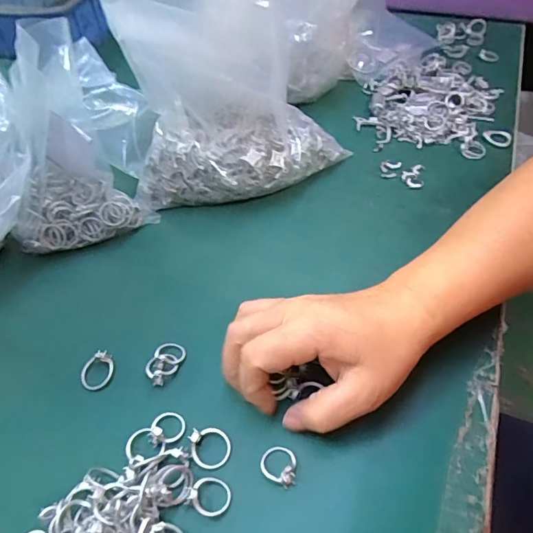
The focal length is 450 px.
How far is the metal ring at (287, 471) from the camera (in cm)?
25.6
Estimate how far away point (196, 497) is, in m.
0.24
